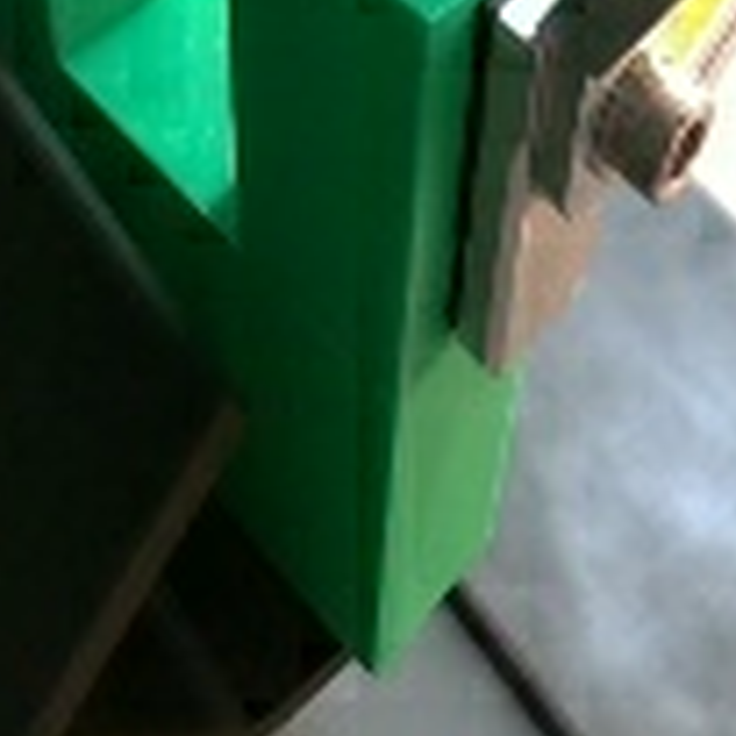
Operator: Depth check: is the point at (103, 603) in front of the point at (568, 146) from the camera's point of view?
Robot: nope
Operator: What distance is there between the point at (360, 732) and the point at (103, 603)? A rough figure will do. Reply in plain English.
Robot: It comes to 0.12 metres.
Operator: Depth comparison between the point at (346, 296) and the point at (360, 732): which is farther? Reply in plain English.
Robot: The point at (360, 732) is the farther one.
Operator: What distance separates the point at (89, 296) from the camera? A rough figure will do. Reply in plain English.
Robot: The camera is 0.14 metres from the point at (89, 296).
Operator: Which is nearest the camera out of the point at (425, 253) and the point at (382, 503)? Reply in plain English.
Robot: It looks like the point at (425, 253) is nearer.
Operator: Can you measure the point at (382, 503) to the point at (89, 296)? A rough figure will do. Reply in plain English.
Robot: It's about 0.04 metres.
